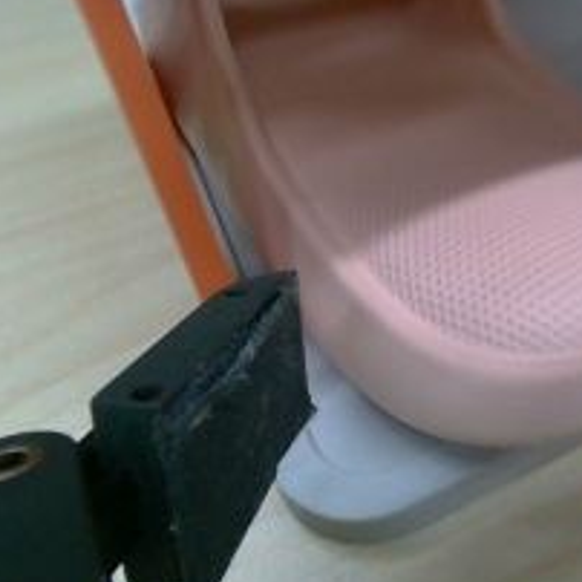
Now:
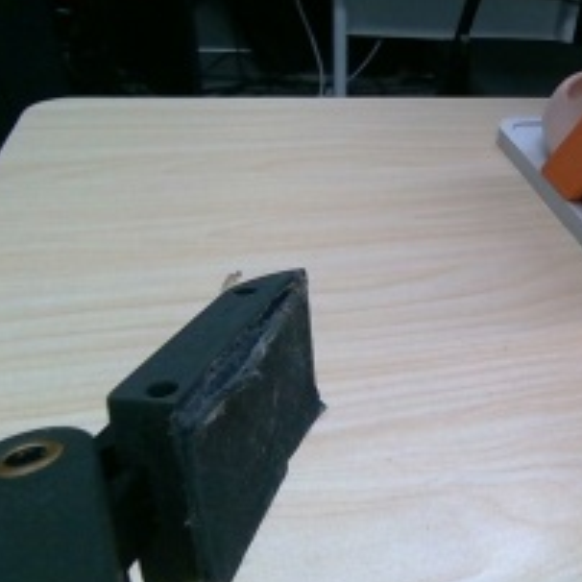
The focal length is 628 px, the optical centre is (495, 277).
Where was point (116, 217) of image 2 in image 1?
out of view
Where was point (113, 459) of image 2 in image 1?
on the gripper
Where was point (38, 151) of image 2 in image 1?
out of view
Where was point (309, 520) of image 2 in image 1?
out of view
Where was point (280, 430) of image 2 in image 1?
on the gripper
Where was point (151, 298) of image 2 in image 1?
out of view
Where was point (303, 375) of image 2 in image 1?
on the gripper
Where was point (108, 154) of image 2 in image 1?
out of view
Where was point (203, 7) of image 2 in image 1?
out of view
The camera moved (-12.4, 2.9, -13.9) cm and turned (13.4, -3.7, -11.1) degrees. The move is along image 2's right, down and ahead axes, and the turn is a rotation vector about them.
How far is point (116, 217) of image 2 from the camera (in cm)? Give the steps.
Same point in image 1: out of view, so can't triangulate
Depth by eye ≈ 29.7 cm
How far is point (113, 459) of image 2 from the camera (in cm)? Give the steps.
Same point in image 1: it moves with the camera, so can't triangulate
Depth by eye ≈ 6.7 cm
